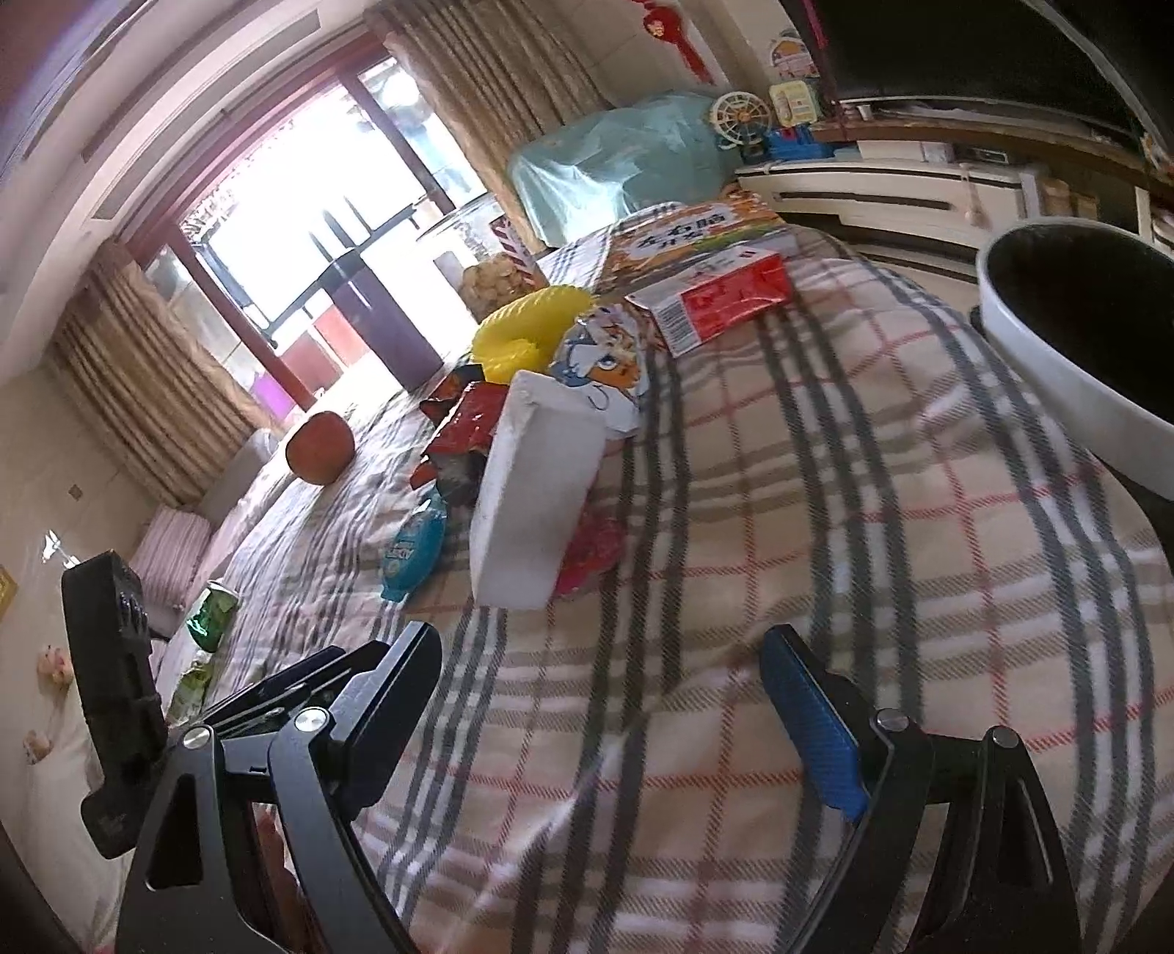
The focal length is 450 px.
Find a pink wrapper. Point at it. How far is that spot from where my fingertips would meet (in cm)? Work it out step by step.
Where the fingertips would meet: pixel (600, 628), depth ≈ 12.9 cm
Pink wrapper: pixel (591, 547), depth ≈ 17.1 cm
Ahead = object depth − fingertip depth = 17.1 − 12.9 = 4.2 cm
Right of the fingertips ≈ -0.3 cm
Down from the fingertips ≈ -2.0 cm
Distance = √(ahead² + right² + down²) = √(4.2² + (-0.3)² + (-2.0)²) = 4.7 cm
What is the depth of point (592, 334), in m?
0.19
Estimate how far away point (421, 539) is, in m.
0.23
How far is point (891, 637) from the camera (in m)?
0.10
